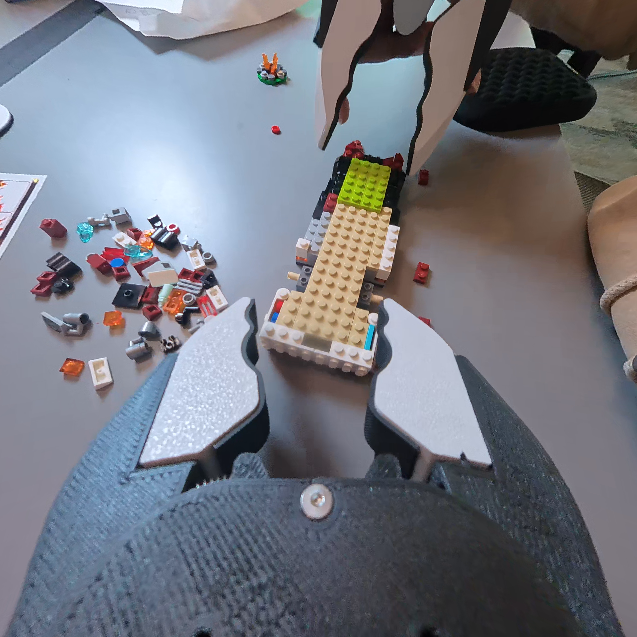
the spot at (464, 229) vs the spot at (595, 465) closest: spot at (595, 465)
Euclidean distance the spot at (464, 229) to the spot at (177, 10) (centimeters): 37.0
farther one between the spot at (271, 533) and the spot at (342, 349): spot at (342, 349)
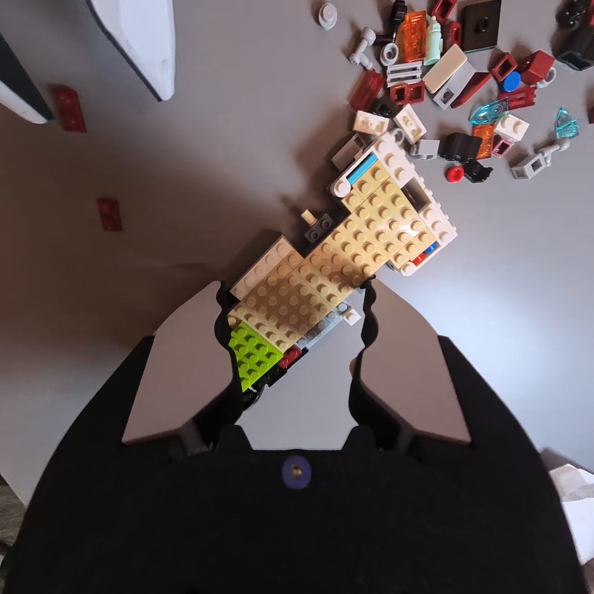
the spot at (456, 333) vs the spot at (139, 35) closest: spot at (139, 35)
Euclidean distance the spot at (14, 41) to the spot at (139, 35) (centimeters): 9.1
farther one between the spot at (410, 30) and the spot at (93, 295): spot at (93, 295)
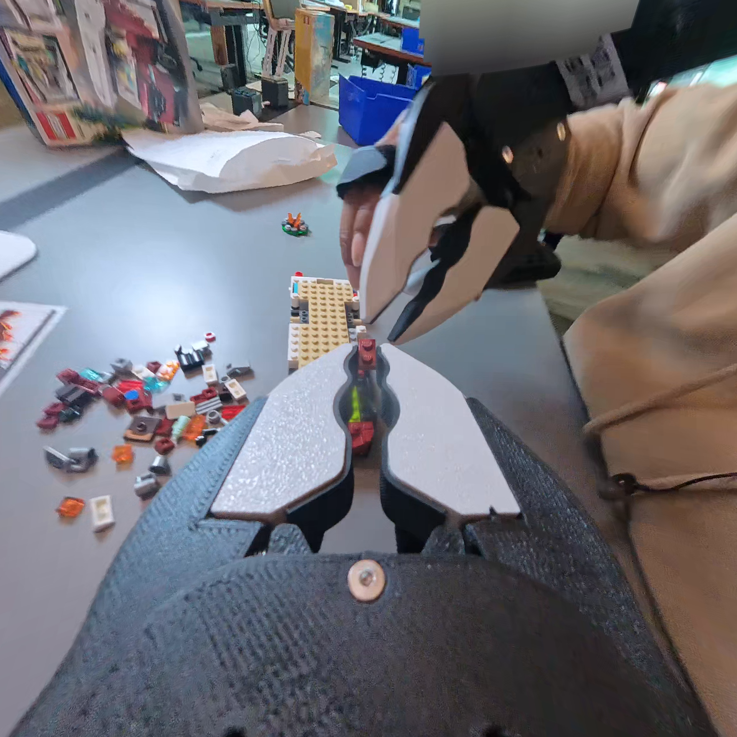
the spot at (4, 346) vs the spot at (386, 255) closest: spot at (386, 255)
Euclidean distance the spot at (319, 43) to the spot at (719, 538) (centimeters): 131.8
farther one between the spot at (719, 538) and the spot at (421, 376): spot at (719, 538)
